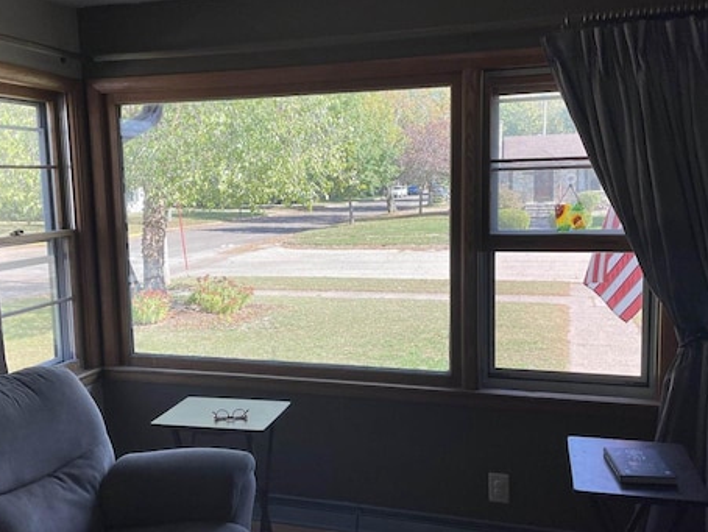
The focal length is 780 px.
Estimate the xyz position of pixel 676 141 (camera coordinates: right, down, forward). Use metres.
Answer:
(1.14, -0.44, 2.85)

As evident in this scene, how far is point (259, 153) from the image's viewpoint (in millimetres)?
3520

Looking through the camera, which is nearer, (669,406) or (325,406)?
(669,406)

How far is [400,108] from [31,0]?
5.37 feet

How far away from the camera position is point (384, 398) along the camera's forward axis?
11.1 feet

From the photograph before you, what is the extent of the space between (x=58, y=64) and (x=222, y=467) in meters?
1.98

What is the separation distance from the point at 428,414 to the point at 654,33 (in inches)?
67.6

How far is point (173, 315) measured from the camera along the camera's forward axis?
373 centimetres

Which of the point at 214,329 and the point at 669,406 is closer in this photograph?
the point at 669,406

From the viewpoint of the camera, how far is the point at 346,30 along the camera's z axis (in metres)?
3.26

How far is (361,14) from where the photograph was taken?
324 cm

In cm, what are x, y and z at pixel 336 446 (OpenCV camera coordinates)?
(-8, 82, 349)

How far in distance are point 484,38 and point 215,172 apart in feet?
4.33

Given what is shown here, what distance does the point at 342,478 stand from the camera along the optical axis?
349cm

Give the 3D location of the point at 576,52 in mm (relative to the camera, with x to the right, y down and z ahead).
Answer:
(815, -786, 2942)

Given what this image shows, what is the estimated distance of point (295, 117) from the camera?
345 cm

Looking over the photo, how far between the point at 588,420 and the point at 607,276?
579 mm

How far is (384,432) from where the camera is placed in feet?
11.2

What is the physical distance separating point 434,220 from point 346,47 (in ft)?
2.67

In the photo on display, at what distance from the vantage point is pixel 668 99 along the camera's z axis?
2842mm
